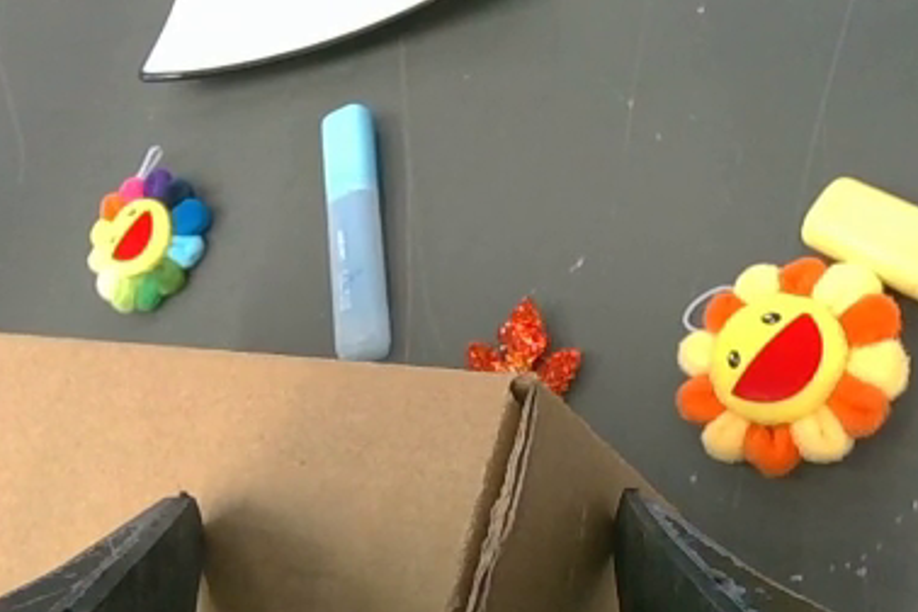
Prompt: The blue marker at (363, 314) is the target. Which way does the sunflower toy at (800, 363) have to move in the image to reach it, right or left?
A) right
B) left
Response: B

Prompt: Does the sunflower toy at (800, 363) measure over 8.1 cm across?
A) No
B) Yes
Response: A

